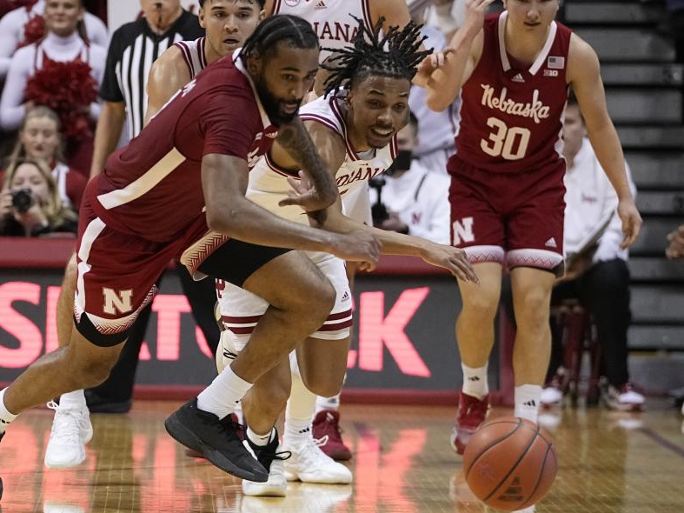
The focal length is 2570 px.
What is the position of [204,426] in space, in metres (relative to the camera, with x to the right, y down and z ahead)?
(-0.49, 0.61, 9.17)

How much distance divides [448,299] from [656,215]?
16.1 ft

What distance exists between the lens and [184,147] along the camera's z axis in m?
8.46

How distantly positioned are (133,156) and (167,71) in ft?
6.99

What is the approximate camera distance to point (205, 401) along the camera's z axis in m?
9.28

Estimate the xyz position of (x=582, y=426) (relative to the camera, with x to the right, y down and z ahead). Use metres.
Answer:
(1.39, 0.98, 14.88)

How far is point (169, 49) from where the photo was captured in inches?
437

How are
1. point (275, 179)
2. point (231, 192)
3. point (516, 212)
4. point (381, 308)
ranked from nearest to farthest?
point (231, 192) < point (275, 179) < point (516, 212) < point (381, 308)

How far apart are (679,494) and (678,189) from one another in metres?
10.1

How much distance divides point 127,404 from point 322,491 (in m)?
4.61

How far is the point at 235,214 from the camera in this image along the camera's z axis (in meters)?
7.86

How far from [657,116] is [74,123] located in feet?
18.5

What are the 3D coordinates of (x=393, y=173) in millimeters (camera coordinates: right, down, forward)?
(335, -542, 16800)

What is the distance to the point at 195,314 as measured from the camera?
46.0ft

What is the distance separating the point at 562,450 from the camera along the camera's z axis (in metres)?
12.9

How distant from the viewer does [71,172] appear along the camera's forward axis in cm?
1659

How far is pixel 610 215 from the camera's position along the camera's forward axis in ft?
55.2

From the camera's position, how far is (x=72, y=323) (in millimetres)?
10646

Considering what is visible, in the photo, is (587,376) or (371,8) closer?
(371,8)

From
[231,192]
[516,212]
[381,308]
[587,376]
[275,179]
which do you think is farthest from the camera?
[587,376]

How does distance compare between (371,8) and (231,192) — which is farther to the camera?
(371,8)

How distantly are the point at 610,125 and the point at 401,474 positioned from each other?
1.88 meters
